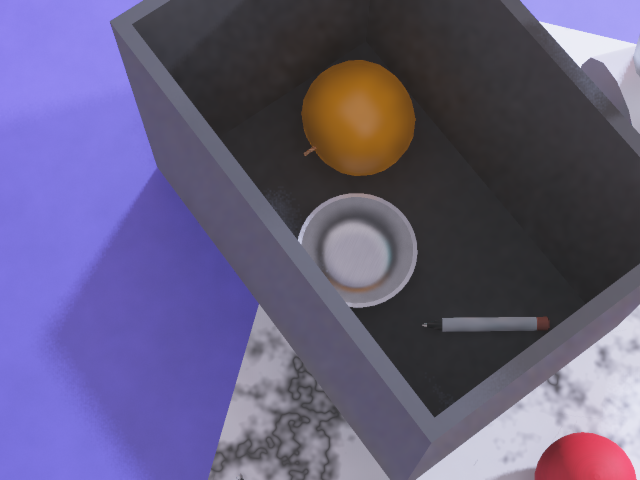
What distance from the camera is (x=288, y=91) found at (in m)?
0.889

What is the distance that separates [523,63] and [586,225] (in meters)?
0.126

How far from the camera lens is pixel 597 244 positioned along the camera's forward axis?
758mm

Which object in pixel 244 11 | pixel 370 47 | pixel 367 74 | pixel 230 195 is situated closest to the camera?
pixel 230 195

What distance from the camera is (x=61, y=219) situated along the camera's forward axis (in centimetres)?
85.8

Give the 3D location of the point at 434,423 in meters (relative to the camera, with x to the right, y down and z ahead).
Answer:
(0.059, 0.094, 0.591)

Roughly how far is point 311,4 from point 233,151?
13.9 centimetres

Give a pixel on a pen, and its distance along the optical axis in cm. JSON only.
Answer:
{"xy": [490, 324], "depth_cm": 82.2}

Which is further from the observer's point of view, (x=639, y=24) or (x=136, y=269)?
(x=639, y=24)

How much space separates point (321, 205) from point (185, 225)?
10.4 centimetres

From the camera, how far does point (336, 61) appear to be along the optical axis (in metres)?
0.899

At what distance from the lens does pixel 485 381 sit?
59.8 cm

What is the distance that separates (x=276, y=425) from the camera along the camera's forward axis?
31.89 inches

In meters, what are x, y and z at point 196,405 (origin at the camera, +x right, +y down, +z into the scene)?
(-0.087, 0.117, 0.814)

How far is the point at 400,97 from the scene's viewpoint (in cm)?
80.9

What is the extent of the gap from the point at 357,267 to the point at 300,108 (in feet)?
0.445

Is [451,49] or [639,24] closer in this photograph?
[451,49]

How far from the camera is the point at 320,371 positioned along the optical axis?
2.543 ft
